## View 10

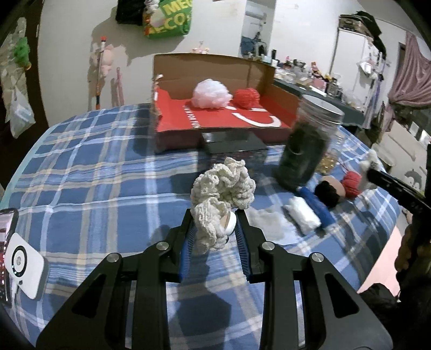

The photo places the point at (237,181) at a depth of 3.9 inches.
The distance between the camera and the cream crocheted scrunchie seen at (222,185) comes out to 3.7 inches.
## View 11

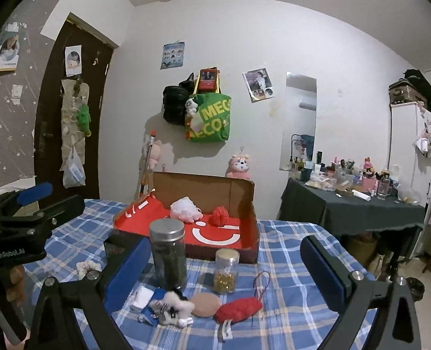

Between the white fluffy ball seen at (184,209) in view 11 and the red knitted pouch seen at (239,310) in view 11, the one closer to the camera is the red knitted pouch.
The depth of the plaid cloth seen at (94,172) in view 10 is 7.7 inches.
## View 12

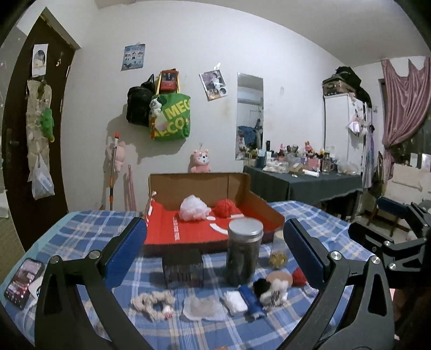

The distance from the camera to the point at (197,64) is 51.5 inches.
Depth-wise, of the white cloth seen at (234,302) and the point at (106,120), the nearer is the white cloth seen at (234,302).
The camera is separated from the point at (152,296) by 7.3 inches.
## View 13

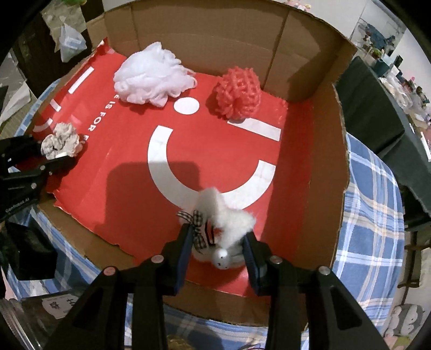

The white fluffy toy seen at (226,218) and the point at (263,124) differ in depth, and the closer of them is the white fluffy toy seen at (226,218).
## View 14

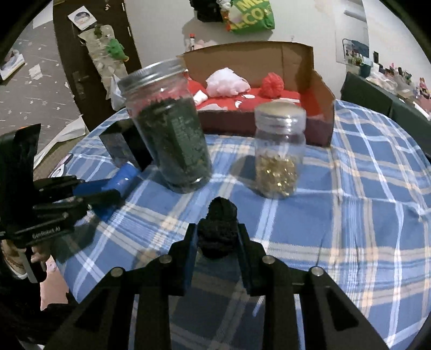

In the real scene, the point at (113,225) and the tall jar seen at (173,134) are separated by 4.8 inches, point to point.
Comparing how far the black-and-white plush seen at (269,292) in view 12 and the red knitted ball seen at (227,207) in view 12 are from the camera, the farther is the red knitted ball.
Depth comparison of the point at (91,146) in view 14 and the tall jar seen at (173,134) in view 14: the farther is the point at (91,146) in view 14.
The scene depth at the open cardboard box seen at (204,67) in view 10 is 15.6 inches.
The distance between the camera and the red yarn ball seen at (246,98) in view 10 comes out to 16.4 inches.
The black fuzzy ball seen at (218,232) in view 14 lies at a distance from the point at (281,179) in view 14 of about 2.7 inches.
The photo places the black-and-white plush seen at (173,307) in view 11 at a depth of 7.7 inches.
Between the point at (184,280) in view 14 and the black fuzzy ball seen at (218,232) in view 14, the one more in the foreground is the point at (184,280) in view 14.
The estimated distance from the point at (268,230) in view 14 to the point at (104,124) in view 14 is 24.0 inches.
